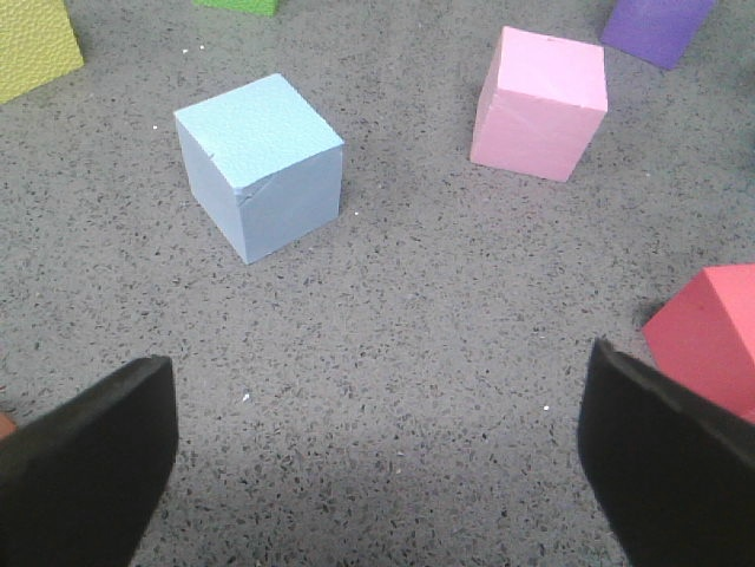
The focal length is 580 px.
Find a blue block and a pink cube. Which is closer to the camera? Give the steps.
Blue block: pixel (263, 156), depth ≈ 27.0 cm
Pink cube: pixel (544, 99), depth ≈ 32.1 cm
Compare the depths: 27.0 < 32.1
Answer: blue block
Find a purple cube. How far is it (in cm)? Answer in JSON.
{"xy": [654, 30], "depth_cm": 43.4}
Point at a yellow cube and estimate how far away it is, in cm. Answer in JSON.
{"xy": [40, 52], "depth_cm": 34.9}
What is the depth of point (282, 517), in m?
0.24
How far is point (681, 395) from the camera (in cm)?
8.0
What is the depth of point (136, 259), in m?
0.30
